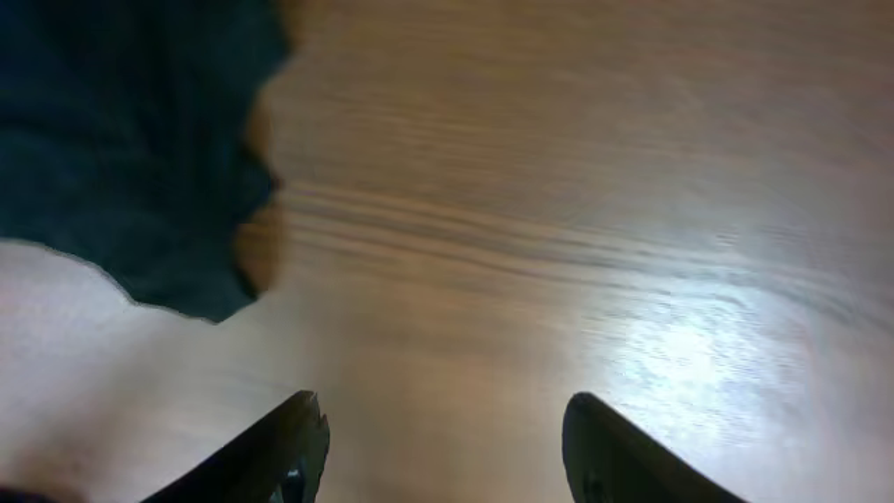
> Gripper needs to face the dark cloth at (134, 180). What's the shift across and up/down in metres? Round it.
left by 0.17 and up by 0.00
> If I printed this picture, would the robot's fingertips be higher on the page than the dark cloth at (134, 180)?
no
